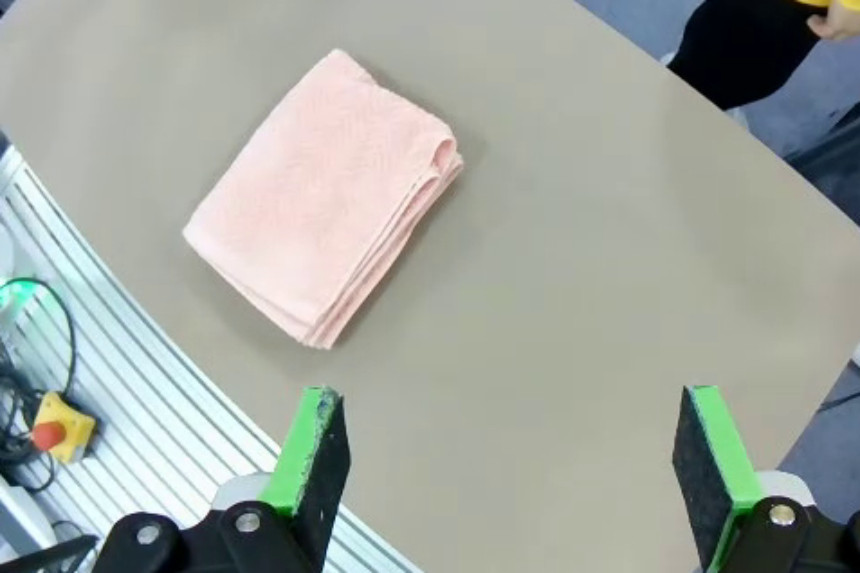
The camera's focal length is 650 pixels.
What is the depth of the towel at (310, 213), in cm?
65.3
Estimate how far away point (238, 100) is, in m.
0.724
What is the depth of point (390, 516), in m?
0.638
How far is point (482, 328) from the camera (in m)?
0.671
